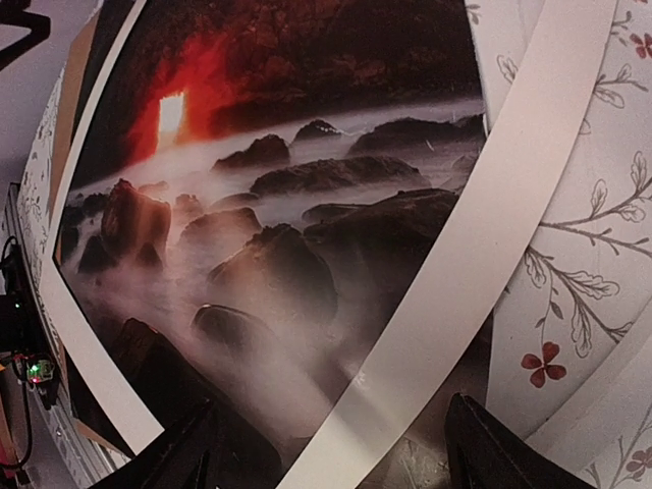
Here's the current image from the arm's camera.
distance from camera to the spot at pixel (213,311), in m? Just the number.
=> 0.141
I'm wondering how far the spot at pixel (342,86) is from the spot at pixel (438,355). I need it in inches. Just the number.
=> 3.9
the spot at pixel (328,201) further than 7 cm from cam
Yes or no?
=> yes
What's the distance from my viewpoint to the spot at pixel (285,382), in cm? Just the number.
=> 12.4
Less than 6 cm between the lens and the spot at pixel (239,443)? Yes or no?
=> no
